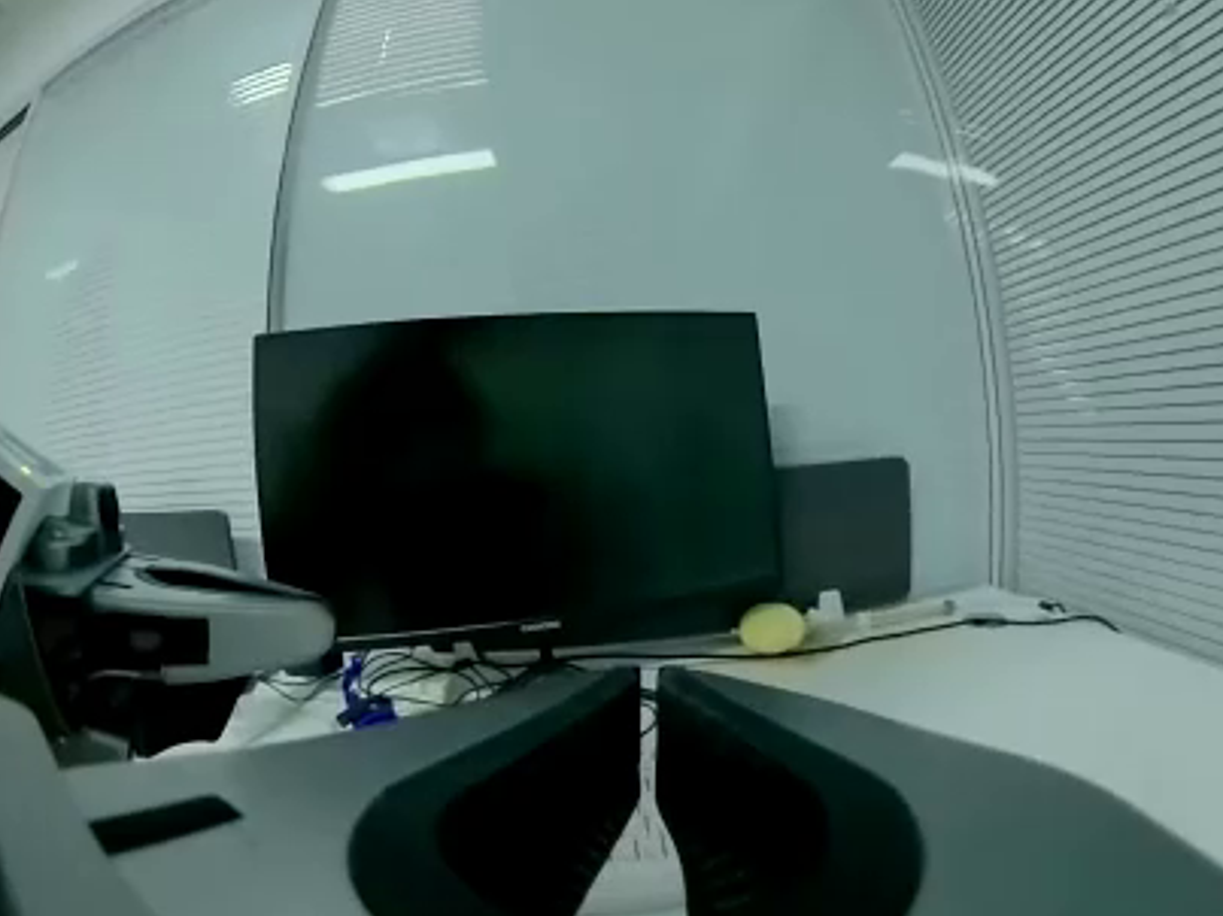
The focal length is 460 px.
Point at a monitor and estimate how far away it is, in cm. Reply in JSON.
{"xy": [541, 477], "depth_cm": 50.5}
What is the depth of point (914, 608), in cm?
65.5
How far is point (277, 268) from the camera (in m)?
0.656
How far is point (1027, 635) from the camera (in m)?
0.512
